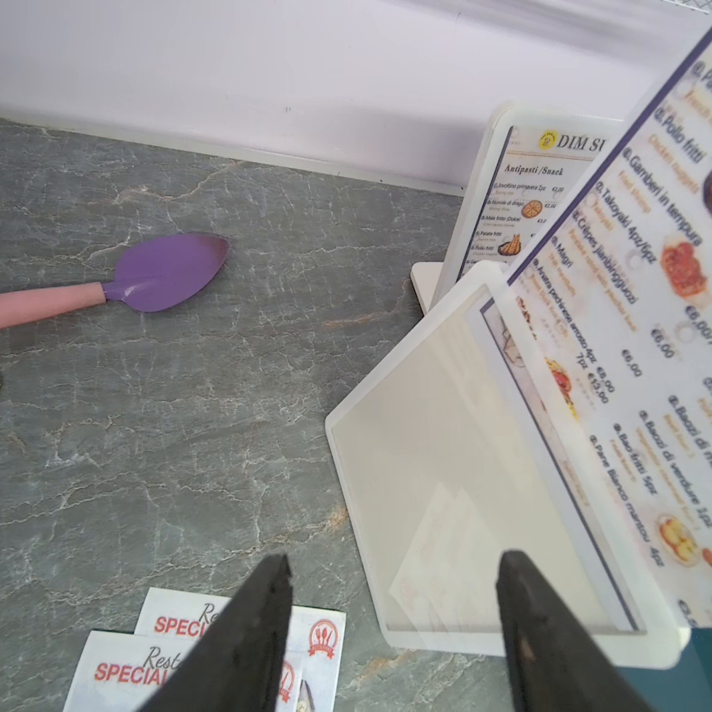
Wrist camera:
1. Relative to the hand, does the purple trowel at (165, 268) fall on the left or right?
I'd say left.
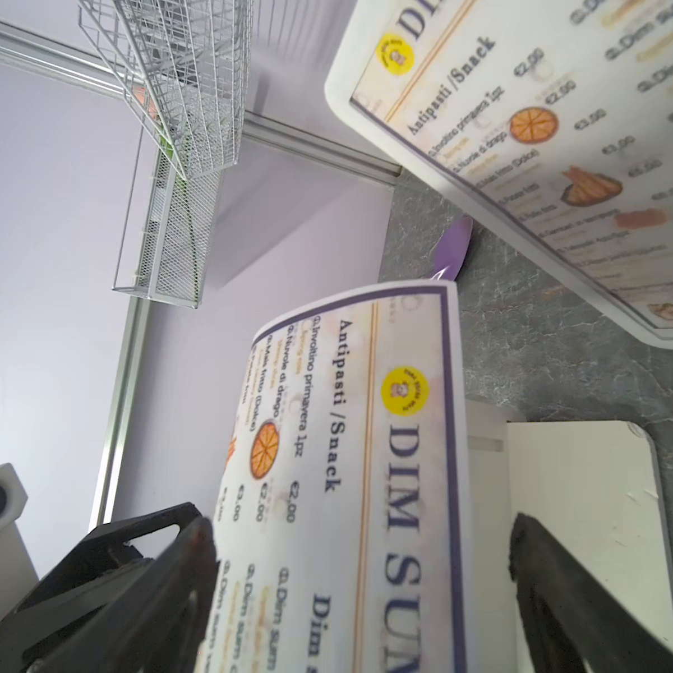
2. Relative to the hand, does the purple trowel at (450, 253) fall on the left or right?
I'd say right.
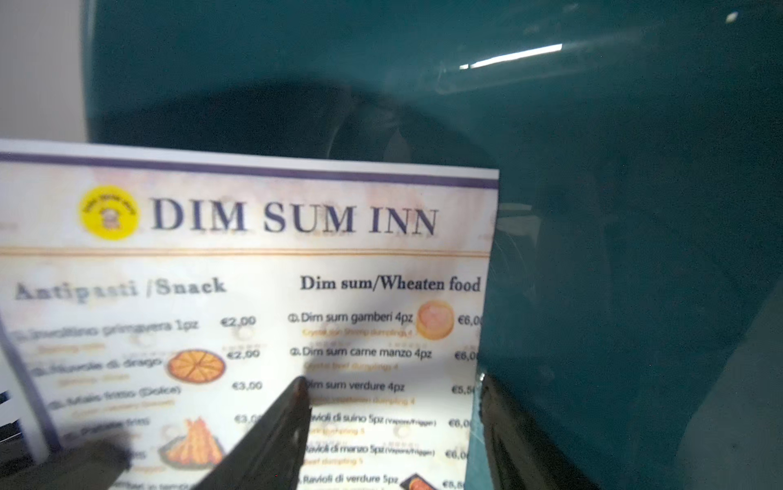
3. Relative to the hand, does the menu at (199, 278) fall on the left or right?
I'd say left.
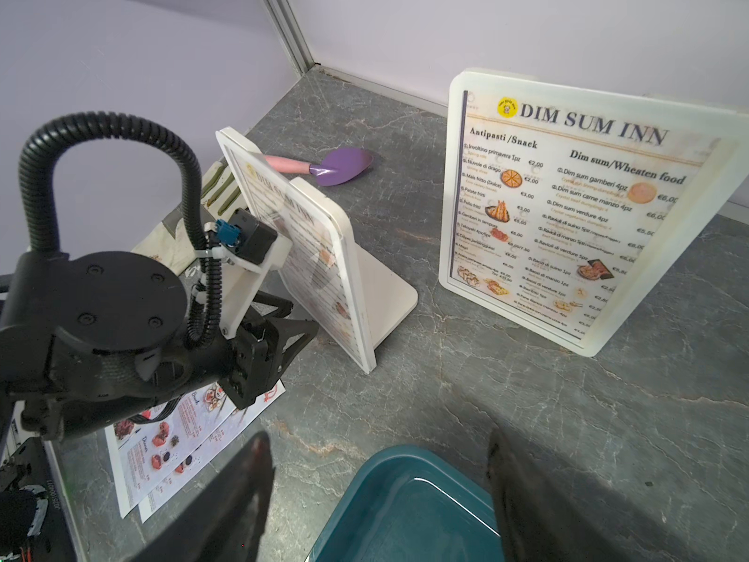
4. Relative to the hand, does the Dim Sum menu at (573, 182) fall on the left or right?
I'd say right.
